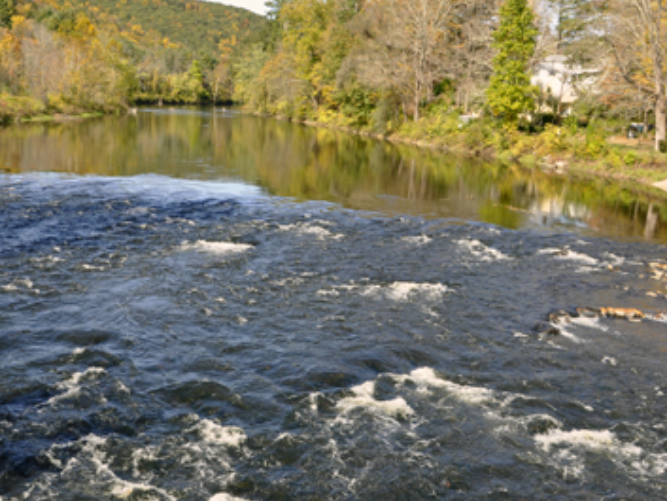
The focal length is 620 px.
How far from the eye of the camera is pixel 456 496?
8215 mm

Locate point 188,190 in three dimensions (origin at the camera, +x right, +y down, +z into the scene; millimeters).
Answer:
(-7117, -2944, 29526)

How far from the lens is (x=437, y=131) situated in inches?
2266

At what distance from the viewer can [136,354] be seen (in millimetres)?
11263

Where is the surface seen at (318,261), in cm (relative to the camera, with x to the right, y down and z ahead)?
(-50, 33, 1850)

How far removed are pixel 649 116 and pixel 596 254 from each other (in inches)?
1498

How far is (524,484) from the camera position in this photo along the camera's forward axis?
28.2 feet

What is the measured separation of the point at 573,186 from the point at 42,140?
3869 cm

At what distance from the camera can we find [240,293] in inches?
593

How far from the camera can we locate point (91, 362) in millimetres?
10795

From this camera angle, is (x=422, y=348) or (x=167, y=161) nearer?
(x=422, y=348)

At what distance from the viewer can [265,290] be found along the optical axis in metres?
15.5

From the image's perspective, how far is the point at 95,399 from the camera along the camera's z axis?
31.2ft

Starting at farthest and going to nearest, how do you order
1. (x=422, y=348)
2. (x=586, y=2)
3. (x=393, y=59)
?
(x=586, y=2)
(x=393, y=59)
(x=422, y=348)

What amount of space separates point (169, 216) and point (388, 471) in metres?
16.8

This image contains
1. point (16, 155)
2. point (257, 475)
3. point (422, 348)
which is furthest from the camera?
point (16, 155)

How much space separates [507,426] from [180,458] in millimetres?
4953

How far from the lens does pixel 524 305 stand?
16.0 m

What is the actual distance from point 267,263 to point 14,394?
30.2 ft

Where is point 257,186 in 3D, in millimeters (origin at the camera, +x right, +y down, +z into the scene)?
(-3997, -3360, 32107)

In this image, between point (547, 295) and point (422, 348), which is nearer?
point (422, 348)

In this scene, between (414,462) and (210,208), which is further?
(210,208)

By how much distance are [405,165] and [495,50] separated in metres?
22.5
